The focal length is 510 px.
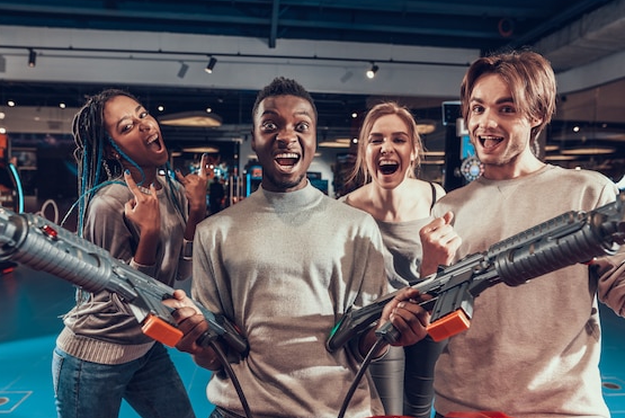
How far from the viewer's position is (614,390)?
3319 millimetres

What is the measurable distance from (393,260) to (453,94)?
26.0 ft

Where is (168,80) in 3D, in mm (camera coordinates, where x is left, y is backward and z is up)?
(2441, -8730, 2172)

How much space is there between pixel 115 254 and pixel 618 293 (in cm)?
125

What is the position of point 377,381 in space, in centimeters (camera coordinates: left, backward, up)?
(-23, -181, -61)

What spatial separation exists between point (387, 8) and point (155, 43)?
3.91 metres

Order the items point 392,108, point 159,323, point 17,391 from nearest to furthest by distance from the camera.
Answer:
point 159,323, point 392,108, point 17,391

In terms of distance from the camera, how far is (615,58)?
294 inches

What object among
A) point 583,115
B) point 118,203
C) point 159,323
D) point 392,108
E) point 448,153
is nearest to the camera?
point 159,323

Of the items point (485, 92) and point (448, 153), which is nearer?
point (485, 92)

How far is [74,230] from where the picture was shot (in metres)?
1.86

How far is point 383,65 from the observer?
9.10 metres

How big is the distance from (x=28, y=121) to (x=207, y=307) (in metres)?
9.40

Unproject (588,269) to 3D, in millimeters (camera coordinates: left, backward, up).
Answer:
(-611, -1136, -135)

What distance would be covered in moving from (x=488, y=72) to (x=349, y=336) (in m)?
0.70

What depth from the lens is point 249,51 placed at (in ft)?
28.6

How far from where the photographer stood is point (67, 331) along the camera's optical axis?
1.52m

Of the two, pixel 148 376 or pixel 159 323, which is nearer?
pixel 159 323

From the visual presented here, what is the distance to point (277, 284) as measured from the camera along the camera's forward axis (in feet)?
3.83

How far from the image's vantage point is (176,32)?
8.58 metres

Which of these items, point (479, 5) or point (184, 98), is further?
point (184, 98)

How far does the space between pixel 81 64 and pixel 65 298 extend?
4540 mm

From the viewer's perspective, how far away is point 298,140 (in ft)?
3.87
